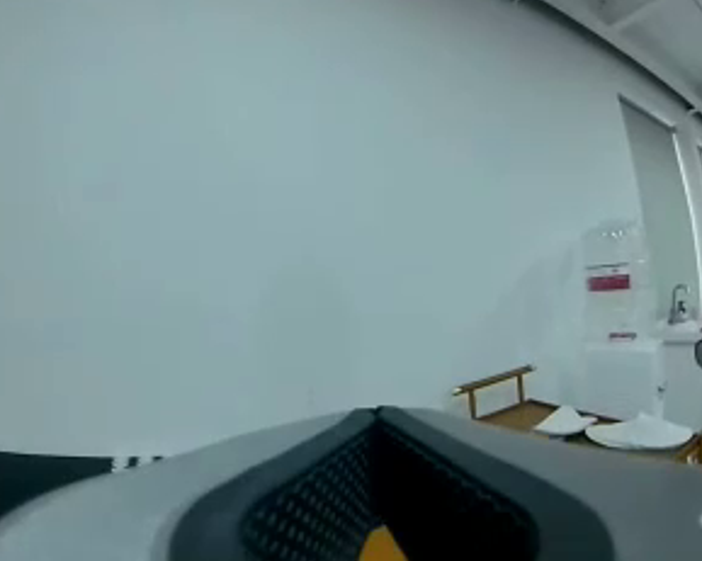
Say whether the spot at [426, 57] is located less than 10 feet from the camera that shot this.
yes
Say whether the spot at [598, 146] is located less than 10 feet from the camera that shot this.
yes
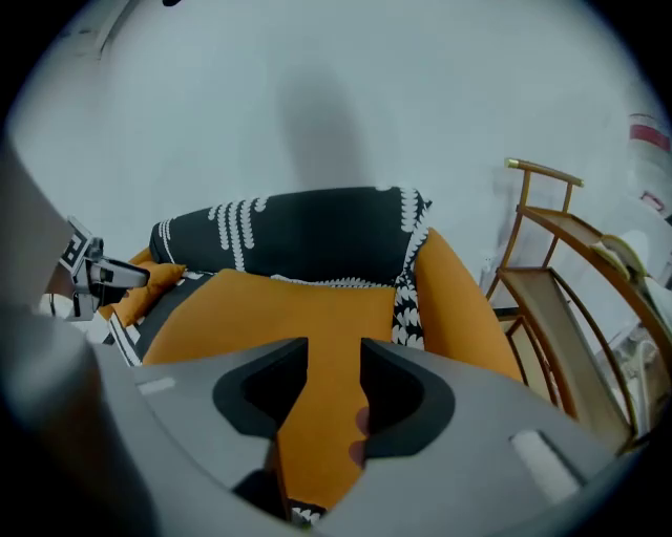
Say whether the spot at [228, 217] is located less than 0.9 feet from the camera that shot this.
no
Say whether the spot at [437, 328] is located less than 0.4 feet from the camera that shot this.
no
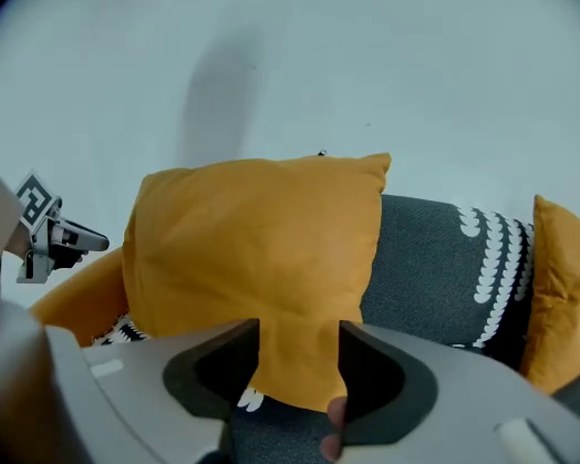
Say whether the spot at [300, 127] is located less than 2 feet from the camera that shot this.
yes
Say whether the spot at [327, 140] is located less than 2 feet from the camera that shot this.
yes
